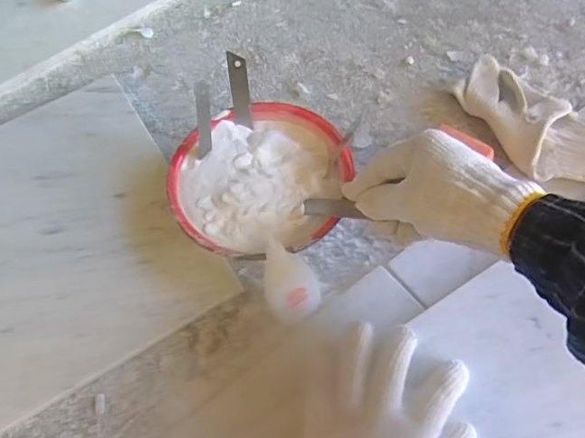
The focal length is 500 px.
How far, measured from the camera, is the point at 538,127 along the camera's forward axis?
18.68 inches

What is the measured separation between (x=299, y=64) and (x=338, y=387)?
1.218 feet

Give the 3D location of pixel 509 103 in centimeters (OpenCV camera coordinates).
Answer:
(21.9, -11.6, 51.5)

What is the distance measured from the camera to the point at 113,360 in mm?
431

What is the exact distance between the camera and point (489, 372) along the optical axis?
0.396 meters

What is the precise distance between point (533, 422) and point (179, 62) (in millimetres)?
505

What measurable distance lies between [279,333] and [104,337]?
0.154 m

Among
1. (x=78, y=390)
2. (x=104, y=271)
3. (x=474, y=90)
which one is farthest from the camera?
(x=474, y=90)

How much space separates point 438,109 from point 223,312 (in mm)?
309

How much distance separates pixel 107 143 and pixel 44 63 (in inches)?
6.31

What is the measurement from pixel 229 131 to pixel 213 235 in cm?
11.4

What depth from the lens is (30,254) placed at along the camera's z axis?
1.557 feet

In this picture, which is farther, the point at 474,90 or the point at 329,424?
the point at 474,90

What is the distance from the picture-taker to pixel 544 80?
1.833ft

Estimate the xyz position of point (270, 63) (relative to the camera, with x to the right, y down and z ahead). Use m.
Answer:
(-0.025, -0.181, 0.586)

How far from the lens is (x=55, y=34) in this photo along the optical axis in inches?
23.86

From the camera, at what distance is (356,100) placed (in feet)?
1.823

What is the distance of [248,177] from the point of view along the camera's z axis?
467 mm

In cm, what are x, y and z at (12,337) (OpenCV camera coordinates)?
(-24.9, 10.6, 44.0)

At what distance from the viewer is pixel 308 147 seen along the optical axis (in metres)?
0.488

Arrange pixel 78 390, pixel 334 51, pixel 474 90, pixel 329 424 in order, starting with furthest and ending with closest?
pixel 334 51 → pixel 474 90 → pixel 78 390 → pixel 329 424

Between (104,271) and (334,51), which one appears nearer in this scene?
(104,271)

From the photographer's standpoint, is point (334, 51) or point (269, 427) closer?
point (269, 427)
